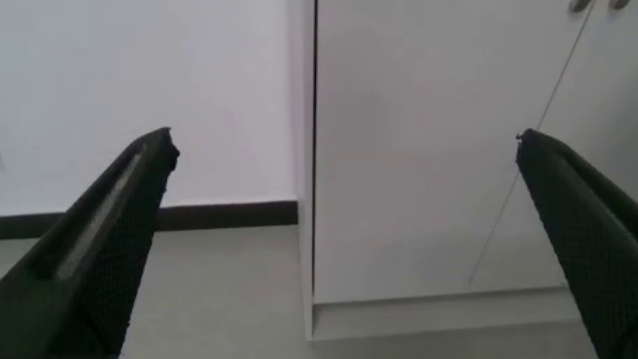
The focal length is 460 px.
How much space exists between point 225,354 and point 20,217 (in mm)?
519

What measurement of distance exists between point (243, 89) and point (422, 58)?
41.7 centimetres

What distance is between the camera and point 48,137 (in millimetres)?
822

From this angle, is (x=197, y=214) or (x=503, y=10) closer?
(x=503, y=10)

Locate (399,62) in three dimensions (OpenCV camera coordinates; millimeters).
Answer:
(79, -118, 457)

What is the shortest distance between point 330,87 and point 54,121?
59.3cm

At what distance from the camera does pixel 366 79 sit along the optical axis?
0.47 m

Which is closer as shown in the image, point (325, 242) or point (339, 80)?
point (339, 80)

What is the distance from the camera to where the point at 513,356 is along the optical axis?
0.90 m

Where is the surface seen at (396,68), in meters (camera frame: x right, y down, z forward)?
(0.077, -0.113, 0.462)

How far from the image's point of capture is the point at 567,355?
35.62 inches

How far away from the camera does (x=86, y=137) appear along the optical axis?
2.726ft

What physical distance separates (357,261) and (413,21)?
386 millimetres

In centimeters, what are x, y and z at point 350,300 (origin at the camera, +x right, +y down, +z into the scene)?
(5.0, 20.4, 78.4)

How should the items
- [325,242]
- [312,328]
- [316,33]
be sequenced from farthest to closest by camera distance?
[312,328] > [325,242] > [316,33]

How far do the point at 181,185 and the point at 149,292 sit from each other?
0.736ft

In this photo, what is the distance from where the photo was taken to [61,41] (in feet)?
2.31

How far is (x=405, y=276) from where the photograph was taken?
0.75 metres

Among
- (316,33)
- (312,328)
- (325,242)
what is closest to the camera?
(316,33)

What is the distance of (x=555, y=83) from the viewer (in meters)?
0.50

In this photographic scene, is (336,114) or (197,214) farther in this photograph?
(197,214)

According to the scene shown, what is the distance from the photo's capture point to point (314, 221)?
0.61 meters

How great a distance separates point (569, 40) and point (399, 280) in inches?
17.44
